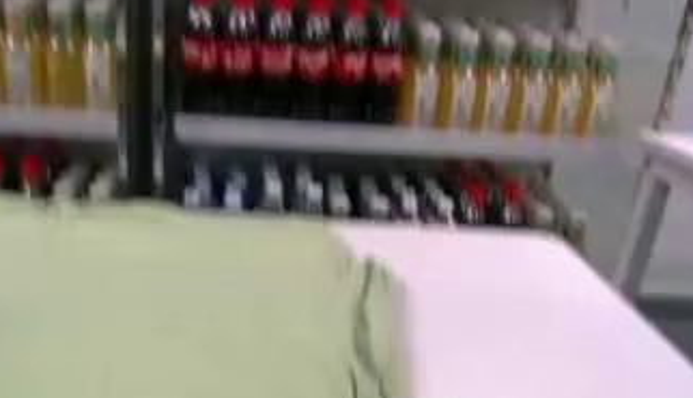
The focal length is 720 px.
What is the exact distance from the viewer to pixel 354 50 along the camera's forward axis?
1.286 meters

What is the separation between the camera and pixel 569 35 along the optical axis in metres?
1.432

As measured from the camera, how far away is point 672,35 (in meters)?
1.372

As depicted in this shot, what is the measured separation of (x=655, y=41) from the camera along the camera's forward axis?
1.402 m

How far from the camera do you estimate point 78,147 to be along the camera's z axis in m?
1.292

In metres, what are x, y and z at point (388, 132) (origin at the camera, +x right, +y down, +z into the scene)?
(0.072, -0.116, 1.310)

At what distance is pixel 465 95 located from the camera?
133.7 centimetres

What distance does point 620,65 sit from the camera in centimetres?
145.1

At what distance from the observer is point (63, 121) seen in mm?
1217

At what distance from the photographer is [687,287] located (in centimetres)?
238.7
